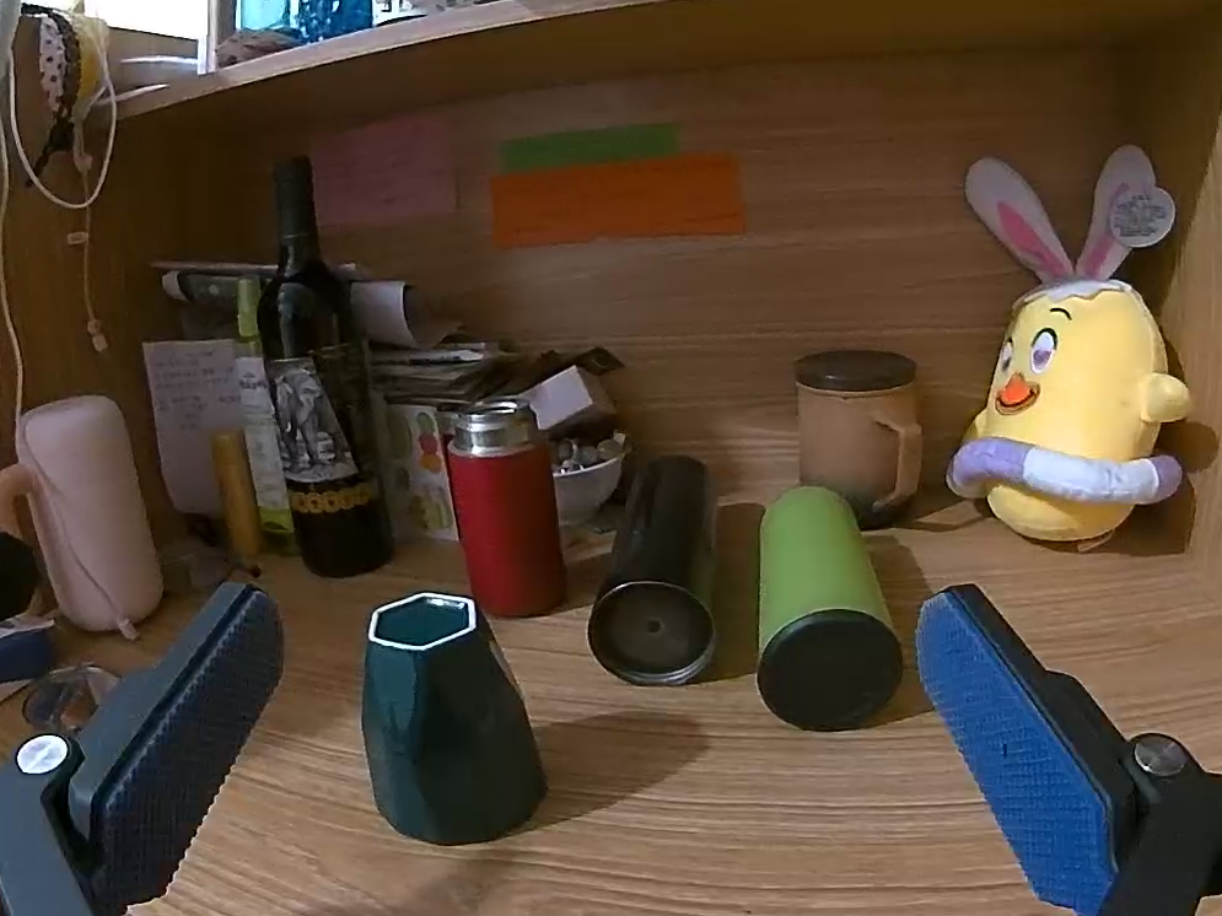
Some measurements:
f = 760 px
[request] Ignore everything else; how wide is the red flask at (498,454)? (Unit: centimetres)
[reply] 5.8 centimetres.
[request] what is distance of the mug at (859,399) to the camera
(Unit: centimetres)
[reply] 49.1 centimetres.
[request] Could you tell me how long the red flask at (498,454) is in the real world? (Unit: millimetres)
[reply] 133 millimetres.
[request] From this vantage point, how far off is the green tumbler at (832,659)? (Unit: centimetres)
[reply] 30.5 centimetres.
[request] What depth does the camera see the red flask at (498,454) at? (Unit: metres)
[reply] 0.425 metres.
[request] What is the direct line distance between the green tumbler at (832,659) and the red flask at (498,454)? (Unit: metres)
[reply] 0.214 metres.
